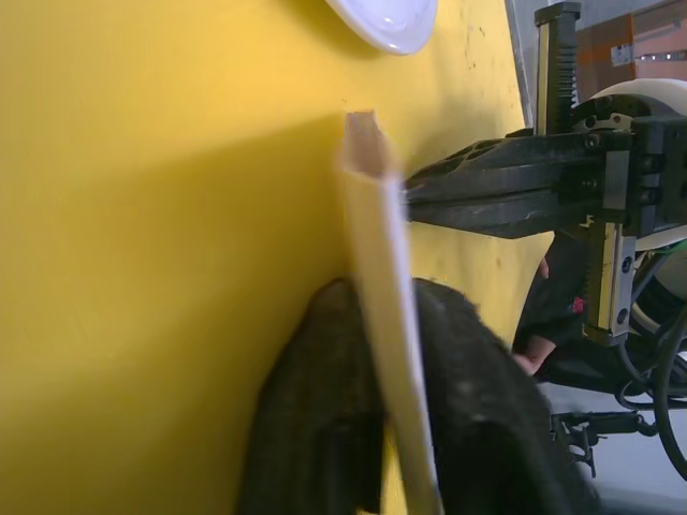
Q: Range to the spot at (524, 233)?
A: roughly 5 inches
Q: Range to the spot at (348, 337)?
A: roughly 3 inches
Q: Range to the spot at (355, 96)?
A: roughly 4 inches
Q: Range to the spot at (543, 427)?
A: roughly 2 inches
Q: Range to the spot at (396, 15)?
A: roughly 4 inches
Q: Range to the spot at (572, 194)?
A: roughly 5 inches
